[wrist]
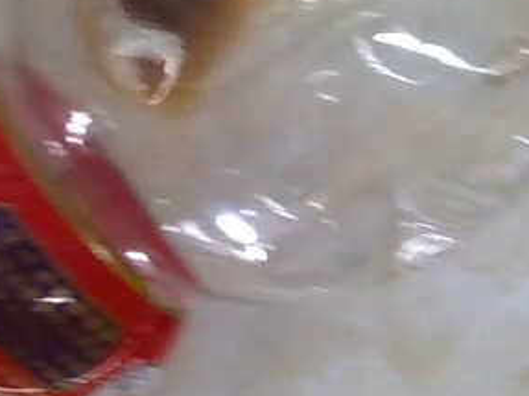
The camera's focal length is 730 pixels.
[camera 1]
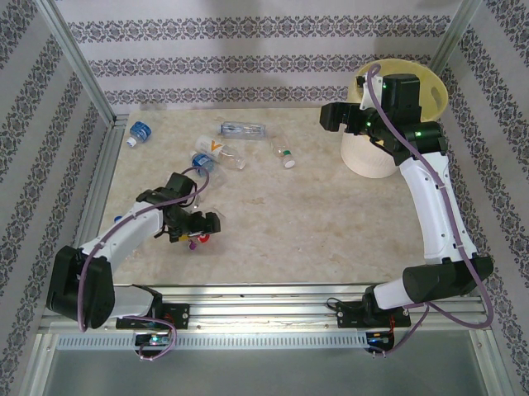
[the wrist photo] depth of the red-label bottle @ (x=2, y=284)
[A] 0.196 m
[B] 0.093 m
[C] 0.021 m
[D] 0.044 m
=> [B] 0.093 m
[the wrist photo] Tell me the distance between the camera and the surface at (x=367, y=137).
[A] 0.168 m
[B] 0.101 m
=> [A] 0.168 m
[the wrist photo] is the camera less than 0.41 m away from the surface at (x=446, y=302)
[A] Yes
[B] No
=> [A] Yes
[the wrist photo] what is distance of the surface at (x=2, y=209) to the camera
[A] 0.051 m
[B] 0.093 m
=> [B] 0.093 m
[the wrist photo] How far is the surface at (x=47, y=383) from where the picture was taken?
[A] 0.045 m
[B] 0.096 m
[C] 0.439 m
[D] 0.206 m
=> [B] 0.096 m
